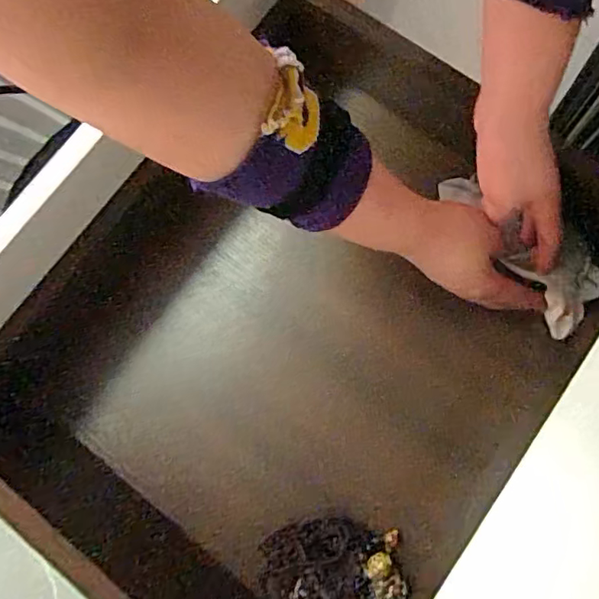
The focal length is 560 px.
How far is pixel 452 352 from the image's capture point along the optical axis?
508 millimetres

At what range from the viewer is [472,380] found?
19.67 inches

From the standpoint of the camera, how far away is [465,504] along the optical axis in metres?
0.479

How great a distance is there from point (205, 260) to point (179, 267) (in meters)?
0.024

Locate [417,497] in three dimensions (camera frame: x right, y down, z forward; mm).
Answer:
(104, 164, 492)

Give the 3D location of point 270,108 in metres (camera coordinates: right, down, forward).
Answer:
(-0.014, -0.097, 0.280)

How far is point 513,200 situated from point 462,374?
0.194 m

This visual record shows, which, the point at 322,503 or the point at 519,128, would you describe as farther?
the point at 322,503

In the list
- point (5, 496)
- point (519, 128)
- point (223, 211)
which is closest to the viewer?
point (519, 128)

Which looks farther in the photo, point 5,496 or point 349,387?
point 349,387

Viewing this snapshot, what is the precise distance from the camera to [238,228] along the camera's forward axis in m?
0.551

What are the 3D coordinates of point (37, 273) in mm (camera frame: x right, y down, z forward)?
(-203, -24, 484)

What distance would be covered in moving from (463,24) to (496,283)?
1.204 metres

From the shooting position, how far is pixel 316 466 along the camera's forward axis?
513 millimetres

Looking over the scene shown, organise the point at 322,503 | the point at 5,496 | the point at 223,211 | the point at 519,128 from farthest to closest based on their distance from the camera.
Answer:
1. the point at 223,211
2. the point at 322,503
3. the point at 5,496
4. the point at 519,128

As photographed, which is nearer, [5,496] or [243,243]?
[5,496]

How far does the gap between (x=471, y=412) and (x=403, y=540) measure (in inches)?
4.62

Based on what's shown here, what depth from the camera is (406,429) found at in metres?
0.509

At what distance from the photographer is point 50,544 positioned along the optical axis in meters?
0.433

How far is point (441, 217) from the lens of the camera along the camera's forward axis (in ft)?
1.197

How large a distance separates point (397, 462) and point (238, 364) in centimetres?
16.9

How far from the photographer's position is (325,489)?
50.7 cm

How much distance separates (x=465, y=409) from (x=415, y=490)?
0.079 meters
